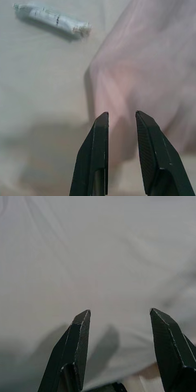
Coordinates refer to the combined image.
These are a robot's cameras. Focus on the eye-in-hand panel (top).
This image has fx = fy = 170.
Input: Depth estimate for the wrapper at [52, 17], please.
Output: 24.7cm
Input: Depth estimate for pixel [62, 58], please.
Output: 22.2cm
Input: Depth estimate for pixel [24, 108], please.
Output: 19.3cm
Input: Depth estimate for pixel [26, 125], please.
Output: 18.4cm
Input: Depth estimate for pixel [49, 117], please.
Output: 18.5cm
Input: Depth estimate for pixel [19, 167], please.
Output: 17.1cm
